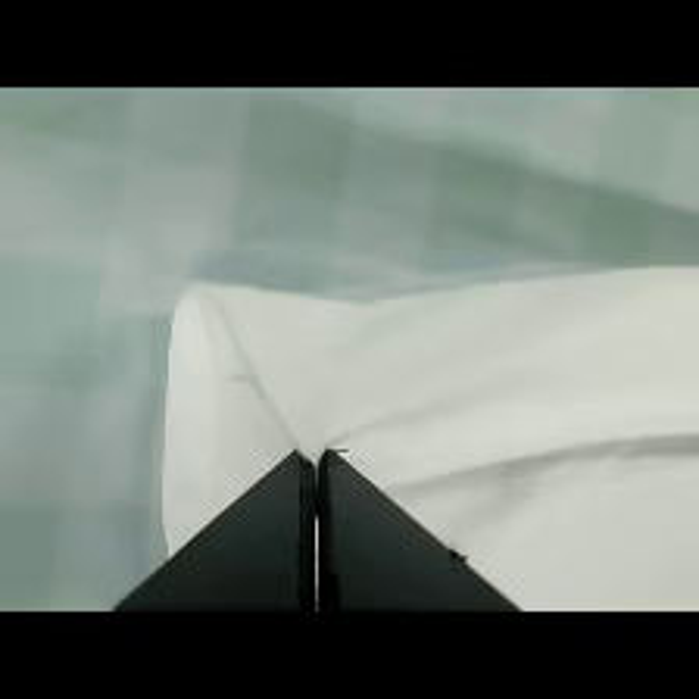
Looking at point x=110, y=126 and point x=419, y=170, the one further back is point x=419, y=170.
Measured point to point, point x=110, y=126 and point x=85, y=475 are 11.3 cm apart.
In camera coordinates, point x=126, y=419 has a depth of 24.9 cm.
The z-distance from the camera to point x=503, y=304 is 30.9 cm.
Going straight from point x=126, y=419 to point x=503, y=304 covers 15.8 cm.
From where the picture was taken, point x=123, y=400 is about 24.8 cm away.
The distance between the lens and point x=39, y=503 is 24.0 cm.
